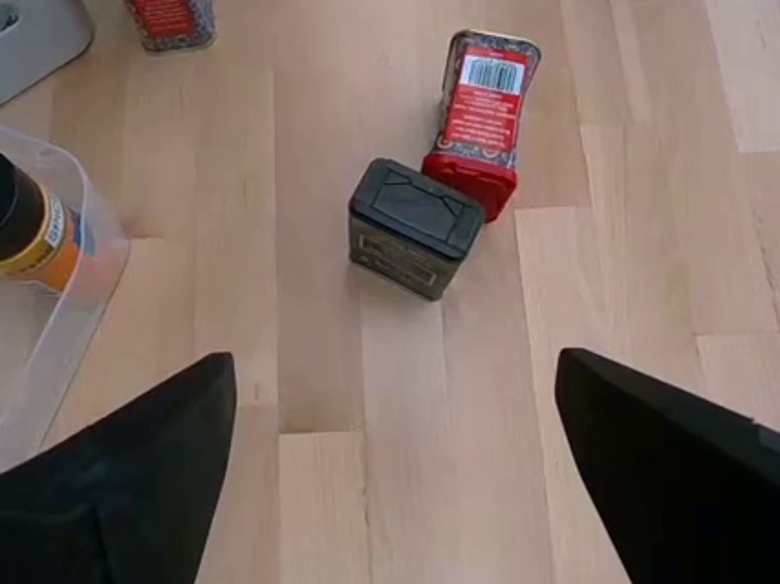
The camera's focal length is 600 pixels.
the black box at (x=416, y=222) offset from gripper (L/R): 0.025 m to the right
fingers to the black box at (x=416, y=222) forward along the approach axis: 0.163 m
